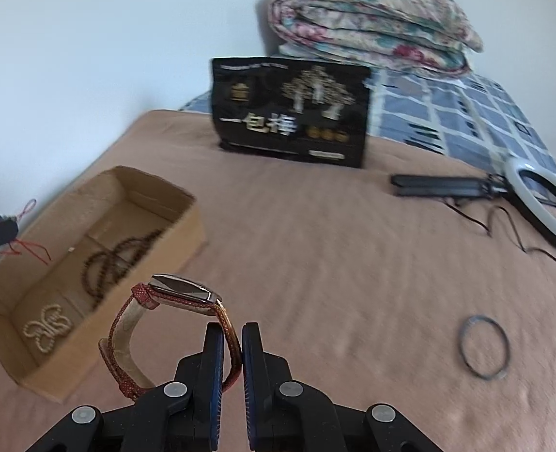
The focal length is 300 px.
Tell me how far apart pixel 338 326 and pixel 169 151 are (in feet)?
1.292

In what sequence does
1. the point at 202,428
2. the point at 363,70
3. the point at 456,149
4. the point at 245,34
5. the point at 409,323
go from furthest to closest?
1. the point at 245,34
2. the point at 456,149
3. the point at 363,70
4. the point at 409,323
5. the point at 202,428

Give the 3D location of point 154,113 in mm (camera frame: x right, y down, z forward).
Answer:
(-255, -249, 572)

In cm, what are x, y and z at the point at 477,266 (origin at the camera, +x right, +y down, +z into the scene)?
(24.1, 4.1, 29.8)

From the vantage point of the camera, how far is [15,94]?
0.968 ft

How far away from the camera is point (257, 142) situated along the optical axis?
43.8cm

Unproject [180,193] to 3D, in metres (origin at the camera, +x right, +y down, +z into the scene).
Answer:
(-0.103, -0.036, 0.306)

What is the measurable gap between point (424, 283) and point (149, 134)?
0.527m

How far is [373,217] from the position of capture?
14.02 inches

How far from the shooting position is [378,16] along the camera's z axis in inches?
30.20

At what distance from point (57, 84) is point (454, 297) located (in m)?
0.646

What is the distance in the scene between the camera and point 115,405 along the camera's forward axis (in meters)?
0.198

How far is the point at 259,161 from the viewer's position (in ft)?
1.465

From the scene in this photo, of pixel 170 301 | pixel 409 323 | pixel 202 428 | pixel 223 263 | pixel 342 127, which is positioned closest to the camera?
pixel 202 428

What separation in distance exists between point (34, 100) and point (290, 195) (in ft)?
1.445

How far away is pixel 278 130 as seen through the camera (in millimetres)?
419

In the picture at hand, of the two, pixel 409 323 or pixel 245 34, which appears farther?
pixel 245 34

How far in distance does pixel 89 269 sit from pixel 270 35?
109.0cm

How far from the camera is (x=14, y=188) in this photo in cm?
34.0

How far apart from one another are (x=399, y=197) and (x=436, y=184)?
0.063 meters

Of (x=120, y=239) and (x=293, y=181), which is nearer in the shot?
(x=120, y=239)

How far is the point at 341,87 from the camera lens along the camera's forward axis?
36.8 cm

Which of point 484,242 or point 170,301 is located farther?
point 484,242
